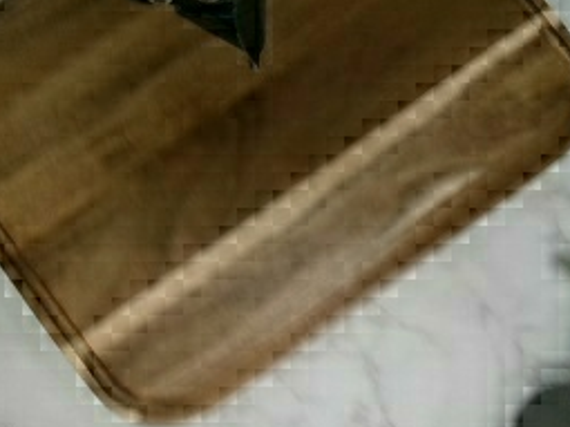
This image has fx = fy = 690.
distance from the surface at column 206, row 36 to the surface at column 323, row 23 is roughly 3.1 inches
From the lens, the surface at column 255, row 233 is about 17.7 inches away.
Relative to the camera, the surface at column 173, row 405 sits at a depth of 17.5 inches.
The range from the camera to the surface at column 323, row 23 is 18.0 inches.
